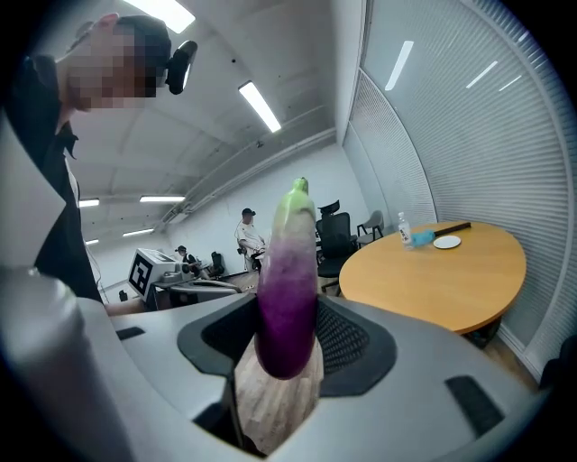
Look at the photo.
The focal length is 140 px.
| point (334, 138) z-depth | 3.038m |
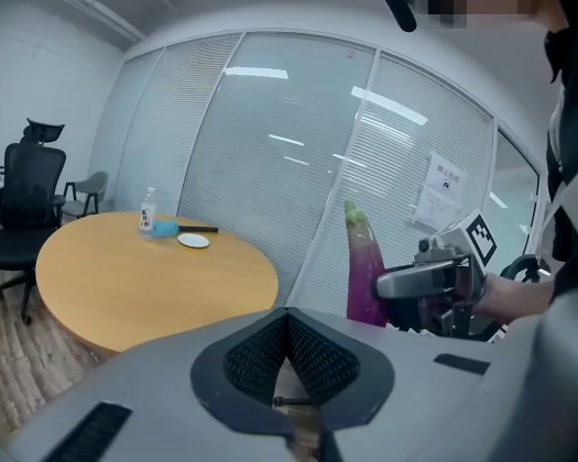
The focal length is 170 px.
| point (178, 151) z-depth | 1.109m |
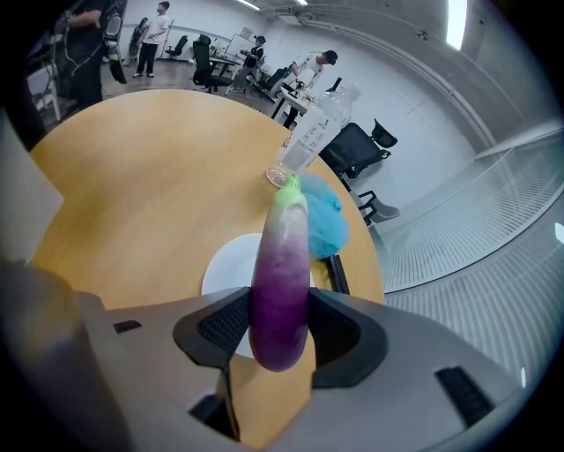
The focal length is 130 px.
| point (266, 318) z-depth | 0.079m |
